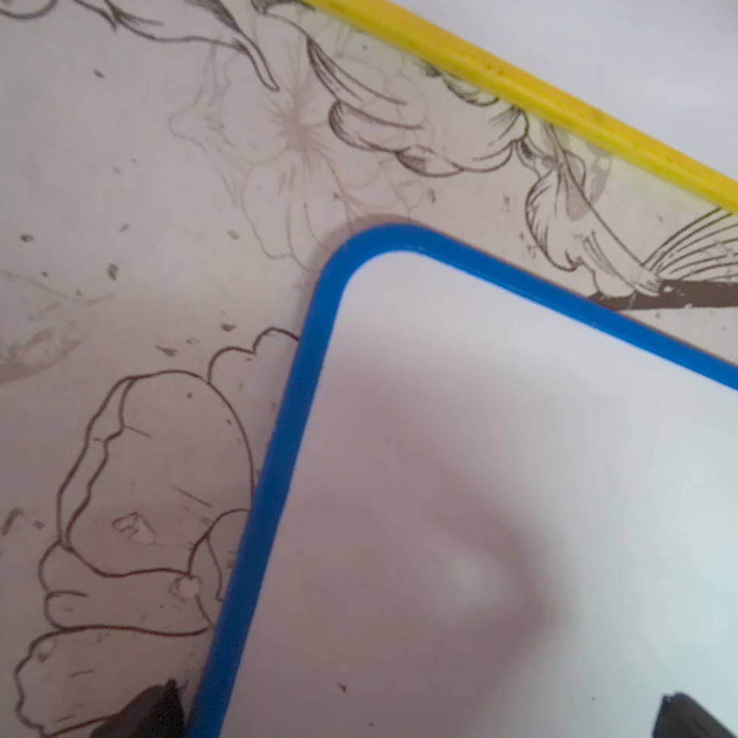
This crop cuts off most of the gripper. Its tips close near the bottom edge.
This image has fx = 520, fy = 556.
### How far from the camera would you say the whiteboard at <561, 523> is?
12.0 cm

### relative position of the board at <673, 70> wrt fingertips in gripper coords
6.8 cm right, 10.6 cm up, 10.2 cm forward

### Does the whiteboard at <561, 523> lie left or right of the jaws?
Right

